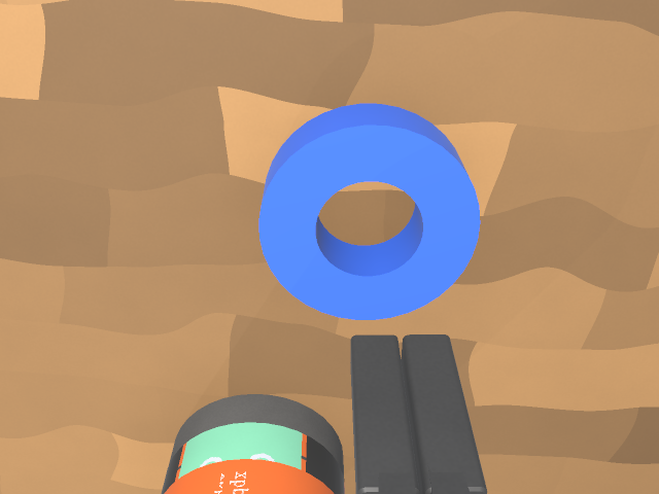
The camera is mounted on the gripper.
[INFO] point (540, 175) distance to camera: 207 millimetres
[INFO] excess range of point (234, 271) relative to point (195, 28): 40 millimetres
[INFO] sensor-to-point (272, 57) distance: 188 millimetres
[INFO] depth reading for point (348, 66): 190 millimetres
